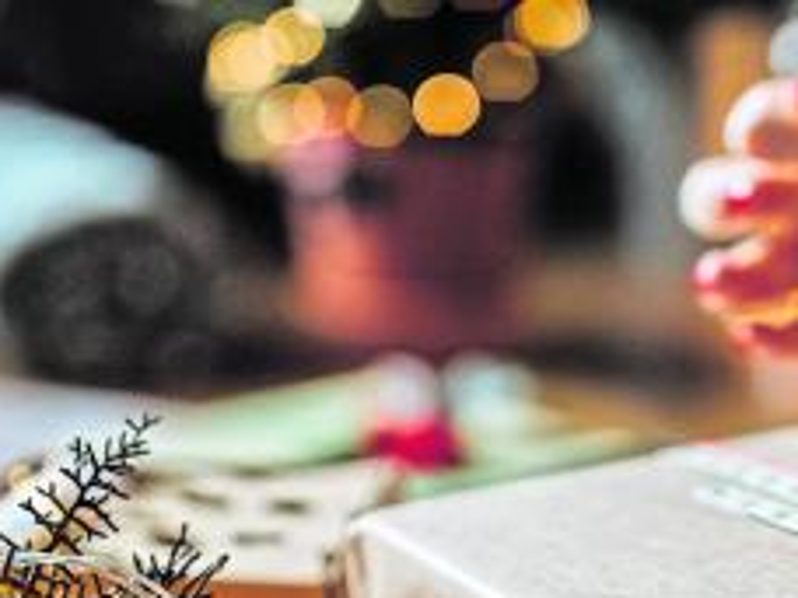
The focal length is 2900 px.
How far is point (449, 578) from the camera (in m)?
0.561
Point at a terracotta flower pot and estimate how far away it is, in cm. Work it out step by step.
Location: (407, 243)
Opposite edges: (292, 239), (523, 246)
Span in the image = √((523 − 292)² + (246 − 239)²) = 231 px
Actual span ≈ 9.7 cm
Distance = focal length × actual span / span in the image = 2900 × 9.7 / 231 = 121.8 cm
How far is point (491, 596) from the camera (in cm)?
54.8
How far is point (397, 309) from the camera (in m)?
1.220
